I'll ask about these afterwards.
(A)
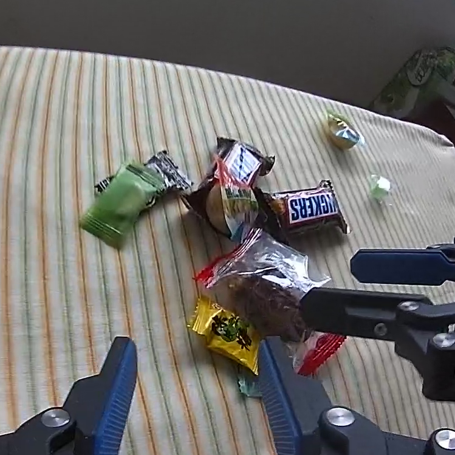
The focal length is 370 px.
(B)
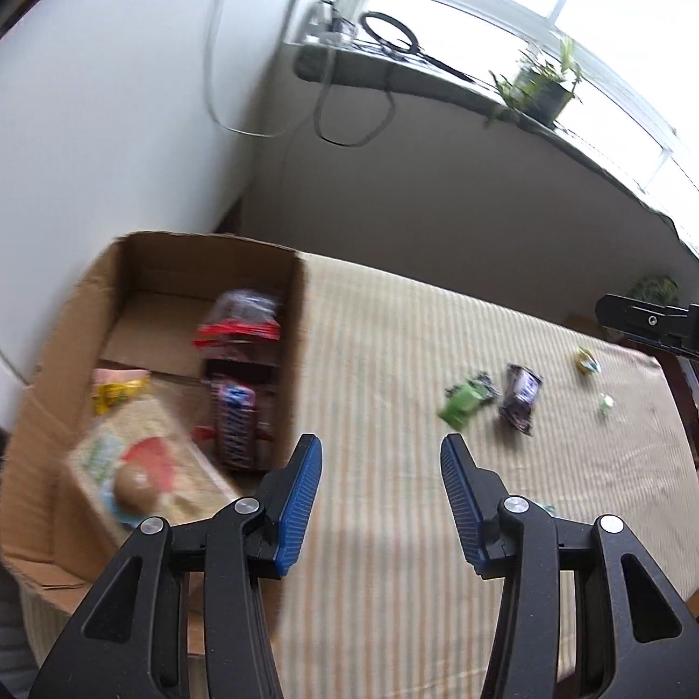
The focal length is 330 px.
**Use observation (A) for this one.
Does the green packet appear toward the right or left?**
left

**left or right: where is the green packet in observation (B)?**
right

